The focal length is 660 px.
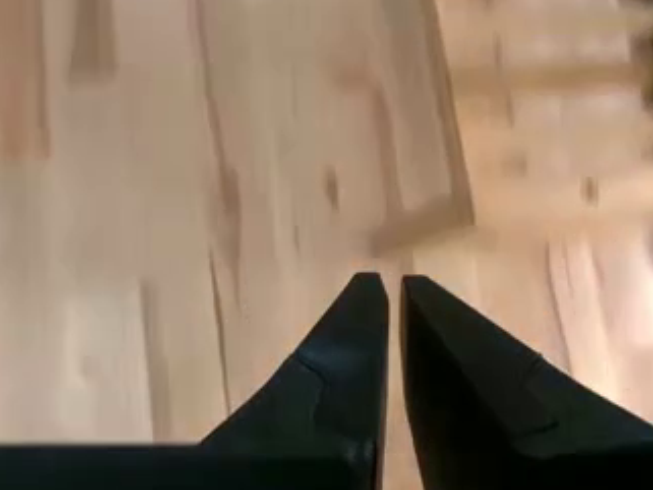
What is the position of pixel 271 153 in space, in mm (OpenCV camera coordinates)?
(-36, -60, 432)

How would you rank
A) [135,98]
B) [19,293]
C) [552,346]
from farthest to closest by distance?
[552,346] → [135,98] → [19,293]

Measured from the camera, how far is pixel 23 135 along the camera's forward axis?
0.403 meters

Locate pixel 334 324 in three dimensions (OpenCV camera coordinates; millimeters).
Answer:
(1, 10, 86)

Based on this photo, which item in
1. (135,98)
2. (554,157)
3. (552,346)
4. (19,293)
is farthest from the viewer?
(552,346)

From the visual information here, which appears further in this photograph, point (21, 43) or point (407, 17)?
point (407, 17)

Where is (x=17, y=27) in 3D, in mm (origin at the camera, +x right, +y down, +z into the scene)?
(-195, -137, 411)

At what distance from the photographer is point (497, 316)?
0.447m

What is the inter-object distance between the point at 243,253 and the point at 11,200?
141mm

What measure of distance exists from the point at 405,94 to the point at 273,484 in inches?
17.34

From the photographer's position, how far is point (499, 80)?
0.285 metres

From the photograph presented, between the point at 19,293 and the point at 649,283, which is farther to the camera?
the point at 649,283

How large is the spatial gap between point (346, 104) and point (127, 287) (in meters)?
0.185

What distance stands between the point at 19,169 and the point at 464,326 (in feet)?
1.243

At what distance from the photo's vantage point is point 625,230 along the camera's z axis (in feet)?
1.556

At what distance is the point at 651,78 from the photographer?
299 mm

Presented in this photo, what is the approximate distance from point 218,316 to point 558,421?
14.23 inches

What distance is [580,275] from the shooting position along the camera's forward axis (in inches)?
18.23

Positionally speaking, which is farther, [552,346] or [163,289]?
[552,346]

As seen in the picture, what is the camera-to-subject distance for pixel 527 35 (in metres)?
0.291

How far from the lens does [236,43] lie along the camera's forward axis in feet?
1.435

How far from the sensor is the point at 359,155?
44.4 cm
